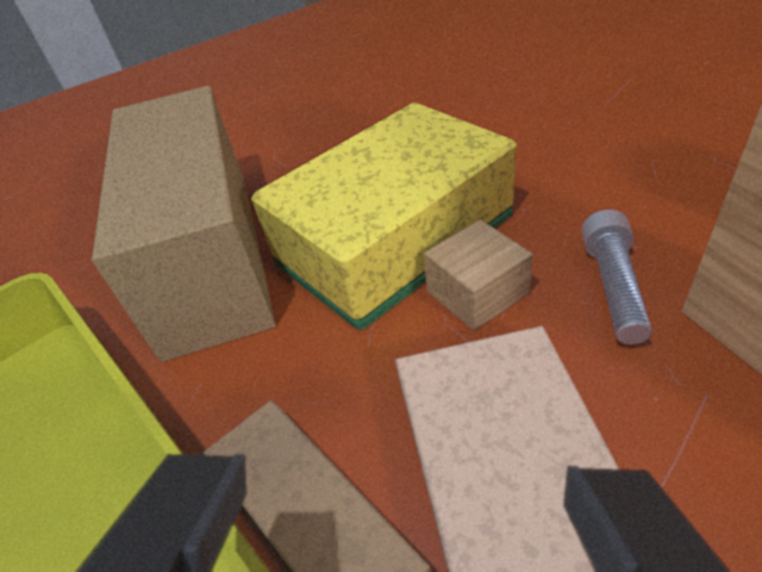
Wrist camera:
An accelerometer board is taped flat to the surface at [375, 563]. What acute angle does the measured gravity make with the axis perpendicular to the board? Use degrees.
0
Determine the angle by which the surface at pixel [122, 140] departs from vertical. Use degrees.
90
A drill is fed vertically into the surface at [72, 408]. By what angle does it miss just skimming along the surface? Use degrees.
90
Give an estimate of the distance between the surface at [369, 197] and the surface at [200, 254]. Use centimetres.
6.8
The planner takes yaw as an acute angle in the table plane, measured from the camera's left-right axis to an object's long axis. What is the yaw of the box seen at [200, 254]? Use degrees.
73
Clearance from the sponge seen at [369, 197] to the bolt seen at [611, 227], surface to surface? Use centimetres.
3.4
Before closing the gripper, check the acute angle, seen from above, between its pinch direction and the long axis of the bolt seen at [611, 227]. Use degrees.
86
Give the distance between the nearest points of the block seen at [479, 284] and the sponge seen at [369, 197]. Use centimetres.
0.4
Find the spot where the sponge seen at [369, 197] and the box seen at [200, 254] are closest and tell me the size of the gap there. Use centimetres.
0.6
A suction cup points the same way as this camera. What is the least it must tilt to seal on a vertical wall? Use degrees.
44
